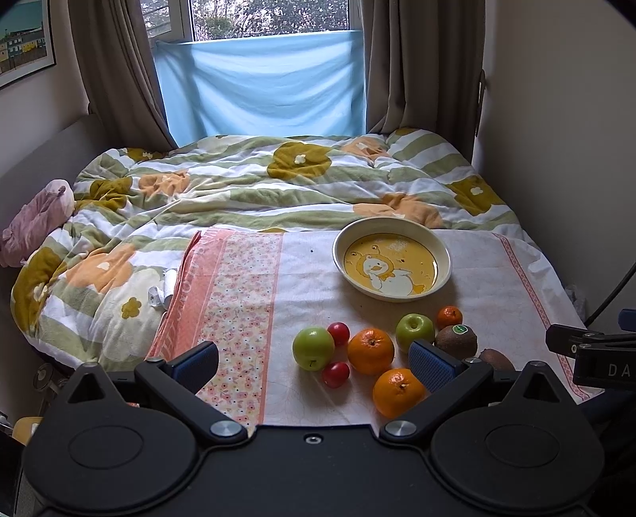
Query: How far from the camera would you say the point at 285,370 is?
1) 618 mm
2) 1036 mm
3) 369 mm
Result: 3
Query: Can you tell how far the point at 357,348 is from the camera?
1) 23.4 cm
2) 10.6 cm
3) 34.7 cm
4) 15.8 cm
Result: 3
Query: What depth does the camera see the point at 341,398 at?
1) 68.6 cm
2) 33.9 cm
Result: 2
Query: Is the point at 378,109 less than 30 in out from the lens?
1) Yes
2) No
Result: 2
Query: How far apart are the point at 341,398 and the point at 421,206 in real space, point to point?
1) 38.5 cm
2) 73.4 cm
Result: 2
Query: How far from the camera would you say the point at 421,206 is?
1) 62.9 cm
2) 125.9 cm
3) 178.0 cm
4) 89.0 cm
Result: 4
